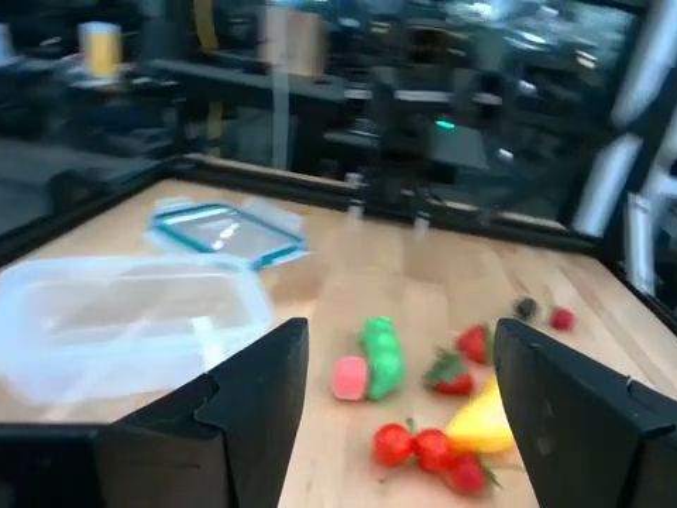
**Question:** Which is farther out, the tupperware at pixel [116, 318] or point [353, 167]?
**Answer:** Point [353, 167].

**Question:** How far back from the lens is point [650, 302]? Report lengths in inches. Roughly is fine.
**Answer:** Around 23 in.

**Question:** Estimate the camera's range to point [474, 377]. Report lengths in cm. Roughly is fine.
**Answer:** Around 38 cm.

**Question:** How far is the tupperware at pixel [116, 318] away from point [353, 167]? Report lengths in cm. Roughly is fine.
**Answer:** Around 72 cm.

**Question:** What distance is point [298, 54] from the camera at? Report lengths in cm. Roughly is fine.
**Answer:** Around 122 cm.

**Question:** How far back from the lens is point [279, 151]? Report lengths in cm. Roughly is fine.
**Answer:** Around 105 cm.

